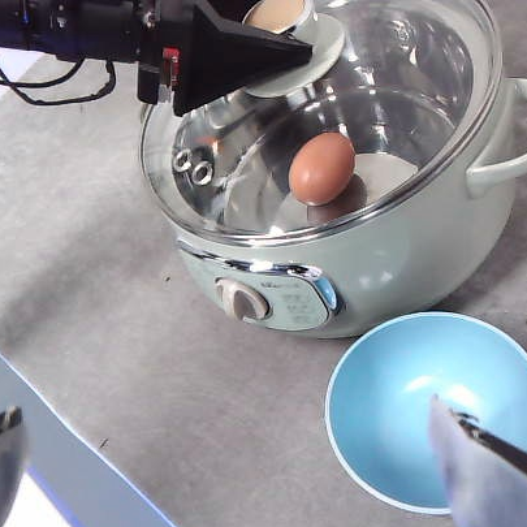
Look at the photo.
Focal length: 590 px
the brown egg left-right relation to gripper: right
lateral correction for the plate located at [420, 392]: right
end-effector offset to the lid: 14 cm to the right, 7 cm up, 34 cm forward
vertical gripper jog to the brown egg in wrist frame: 2 cm up
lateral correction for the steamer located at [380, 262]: right
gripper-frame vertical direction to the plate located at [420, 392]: down
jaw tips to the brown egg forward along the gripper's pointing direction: 31 cm
